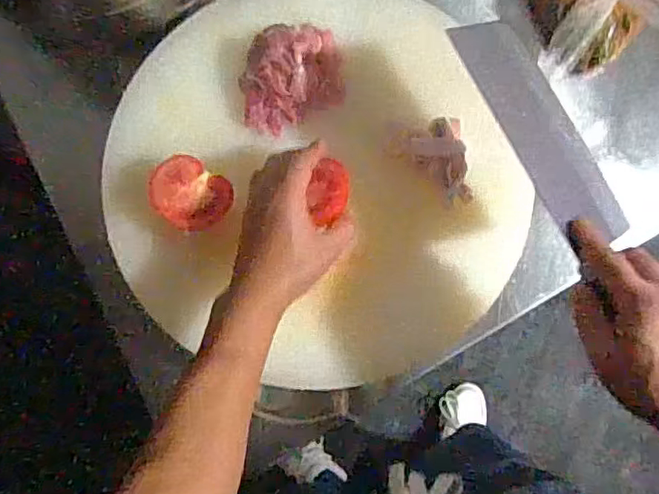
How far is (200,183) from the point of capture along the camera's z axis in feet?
1.78

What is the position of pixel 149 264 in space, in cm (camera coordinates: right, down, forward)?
(-17.4, 1.7, 59.3)

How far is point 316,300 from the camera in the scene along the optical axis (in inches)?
22.61

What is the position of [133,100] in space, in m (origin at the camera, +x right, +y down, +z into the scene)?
(-0.194, -0.145, 0.598)

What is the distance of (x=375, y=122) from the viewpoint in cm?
58.1

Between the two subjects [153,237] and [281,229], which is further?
[153,237]

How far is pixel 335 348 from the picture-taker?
22.52 inches

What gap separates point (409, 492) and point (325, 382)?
0.12 metres

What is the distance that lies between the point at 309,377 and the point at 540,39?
0.45 meters

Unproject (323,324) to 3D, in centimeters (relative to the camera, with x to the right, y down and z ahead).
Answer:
(-0.6, 7.3, 57.4)

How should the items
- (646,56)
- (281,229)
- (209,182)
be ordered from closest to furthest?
(281,229) → (209,182) → (646,56)

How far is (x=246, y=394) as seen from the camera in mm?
436

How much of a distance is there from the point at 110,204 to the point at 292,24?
25.0cm

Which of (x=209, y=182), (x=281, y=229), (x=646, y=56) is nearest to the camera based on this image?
(x=281, y=229)

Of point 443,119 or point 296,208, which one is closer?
point 296,208

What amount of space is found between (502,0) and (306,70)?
286 millimetres

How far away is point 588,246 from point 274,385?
0.30 m

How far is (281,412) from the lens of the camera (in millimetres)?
548

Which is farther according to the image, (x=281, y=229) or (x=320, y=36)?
(x=320, y=36)

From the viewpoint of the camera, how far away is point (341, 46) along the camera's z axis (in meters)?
0.58

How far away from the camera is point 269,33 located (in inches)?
22.37

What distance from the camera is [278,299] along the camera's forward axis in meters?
0.46

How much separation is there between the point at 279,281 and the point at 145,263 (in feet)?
0.62
